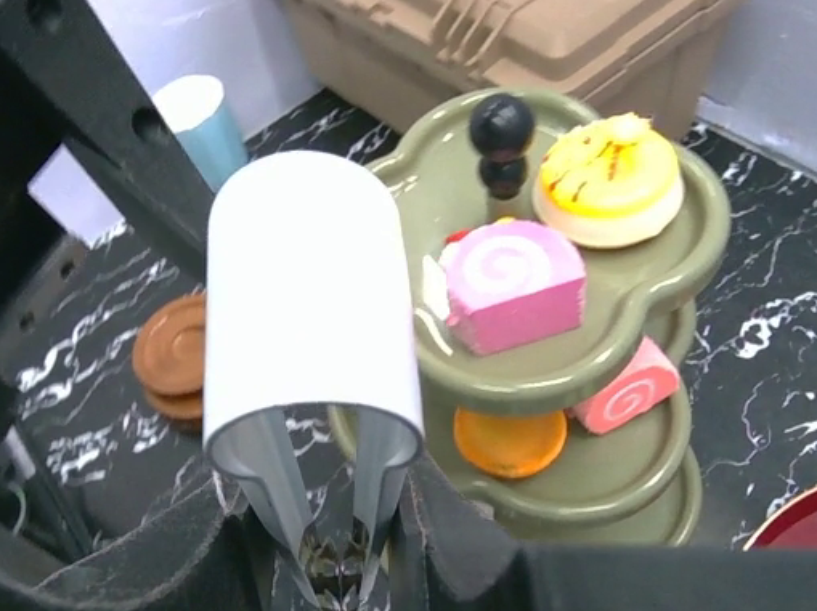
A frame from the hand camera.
the pink roll located at (512, 263) measured width:
58 mm
the black knob physical width:
24 mm
true length of the black knob:
44 mm
far object the black knob vs the olive-green three-tier stand:
The olive-green three-tier stand
